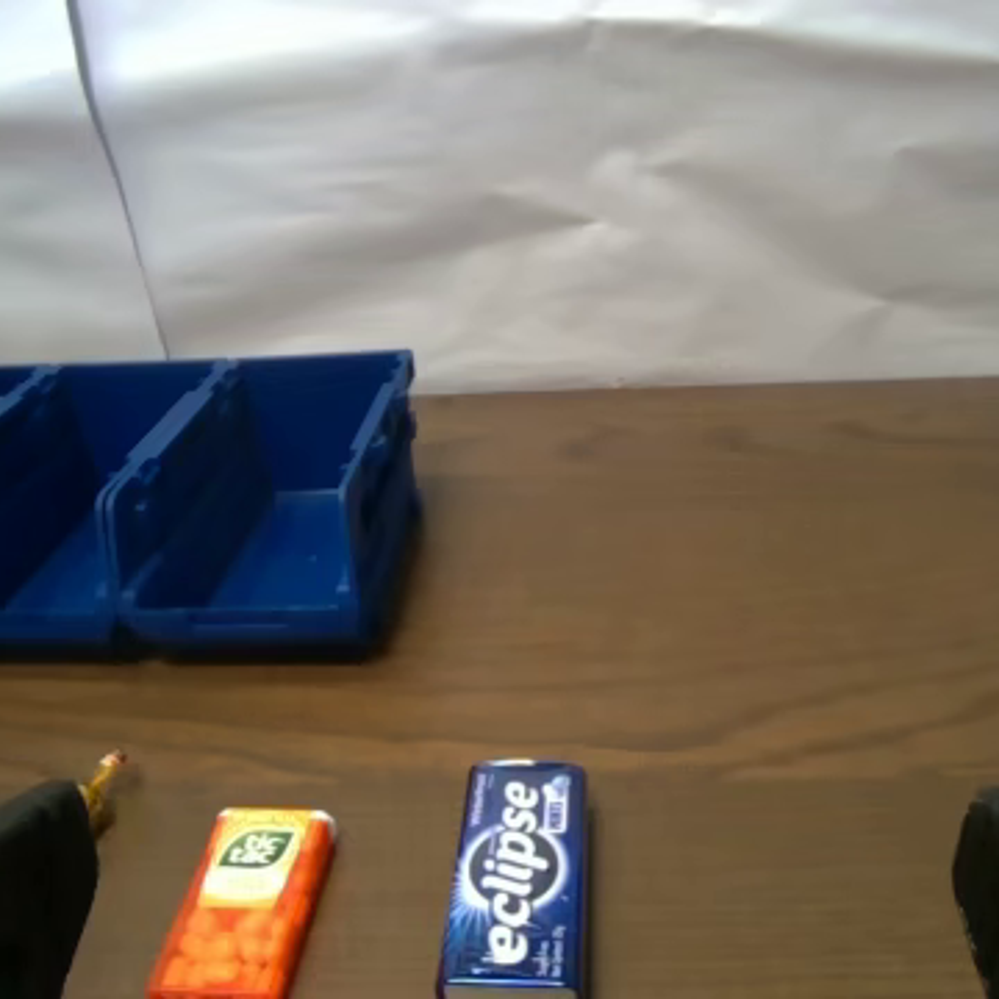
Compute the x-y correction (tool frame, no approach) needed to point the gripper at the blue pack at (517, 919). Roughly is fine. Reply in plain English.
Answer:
Move 0 inches to the left and 6 inches down.
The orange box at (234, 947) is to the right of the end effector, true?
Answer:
no
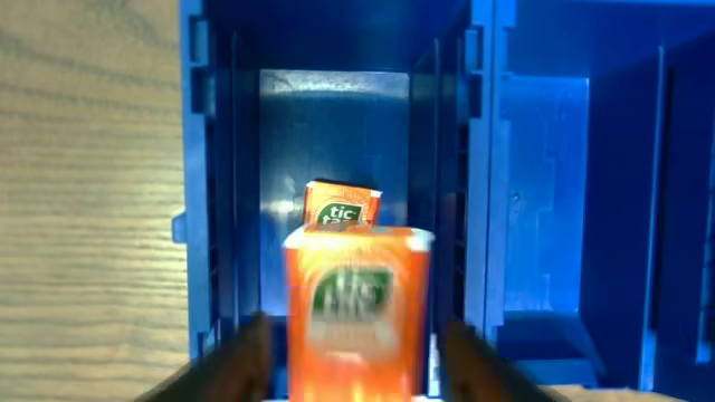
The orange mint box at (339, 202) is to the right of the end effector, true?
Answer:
no
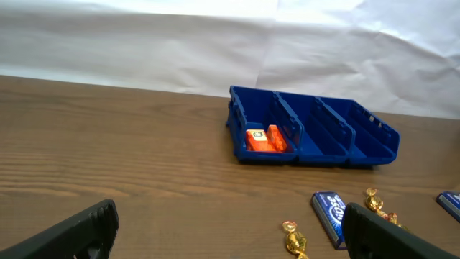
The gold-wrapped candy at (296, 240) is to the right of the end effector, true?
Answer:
yes
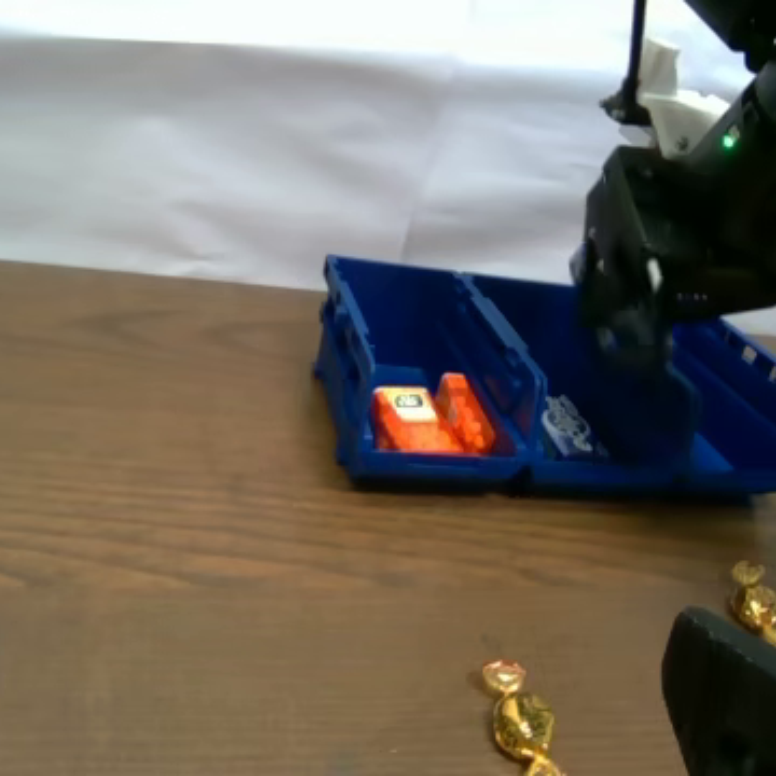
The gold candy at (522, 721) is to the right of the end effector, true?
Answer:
yes
